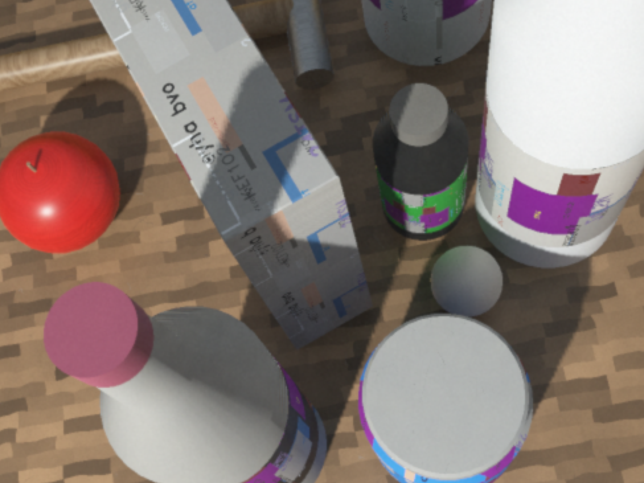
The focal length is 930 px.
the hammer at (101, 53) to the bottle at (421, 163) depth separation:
145mm
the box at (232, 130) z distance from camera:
399mm
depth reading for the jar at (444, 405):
460mm
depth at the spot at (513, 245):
560mm
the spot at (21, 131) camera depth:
657mm
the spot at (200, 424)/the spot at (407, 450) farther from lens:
The spot at (407, 450)
